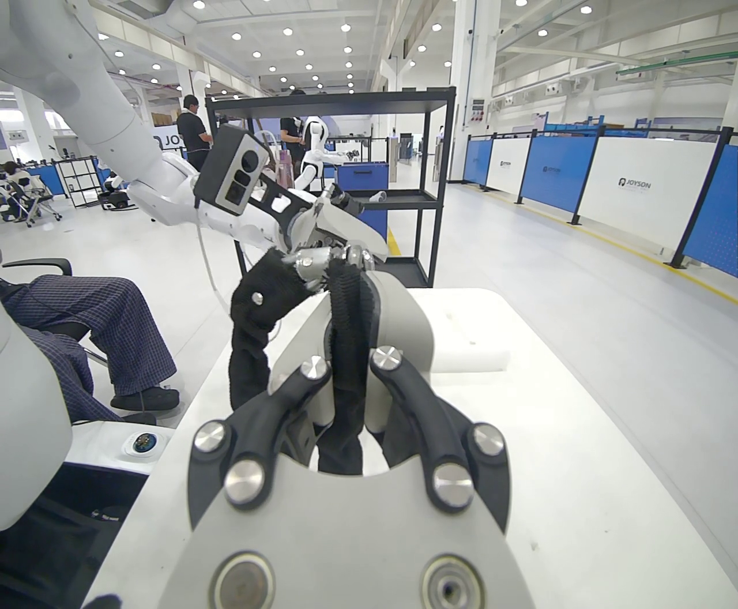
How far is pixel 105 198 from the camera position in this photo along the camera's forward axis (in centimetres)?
386.2

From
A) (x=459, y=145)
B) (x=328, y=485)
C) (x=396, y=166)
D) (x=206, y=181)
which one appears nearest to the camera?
(x=328, y=485)

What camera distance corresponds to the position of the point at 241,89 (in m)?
5.69

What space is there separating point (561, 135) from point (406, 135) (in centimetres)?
267.3

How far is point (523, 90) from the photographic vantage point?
15.664 ft

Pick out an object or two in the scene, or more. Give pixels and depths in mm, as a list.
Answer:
- white partition panels (634,184): 2545 mm

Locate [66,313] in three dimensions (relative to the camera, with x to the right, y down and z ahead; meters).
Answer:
(-0.824, 0.042, 0.750)

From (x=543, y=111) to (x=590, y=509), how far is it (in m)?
6.38

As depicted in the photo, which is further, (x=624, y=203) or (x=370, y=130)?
(x=370, y=130)

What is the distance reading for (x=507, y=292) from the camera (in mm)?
1886

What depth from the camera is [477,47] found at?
140.22 inches

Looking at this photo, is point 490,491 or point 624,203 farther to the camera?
point 624,203

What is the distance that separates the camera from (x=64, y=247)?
2.65 metres

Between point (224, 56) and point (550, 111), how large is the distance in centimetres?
638.1

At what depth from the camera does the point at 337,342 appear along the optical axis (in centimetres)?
10.9

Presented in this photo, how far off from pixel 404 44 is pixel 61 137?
246.77 inches

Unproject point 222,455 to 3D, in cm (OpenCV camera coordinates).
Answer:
(-3.3, 3.9, 6.7)

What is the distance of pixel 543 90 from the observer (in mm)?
4565
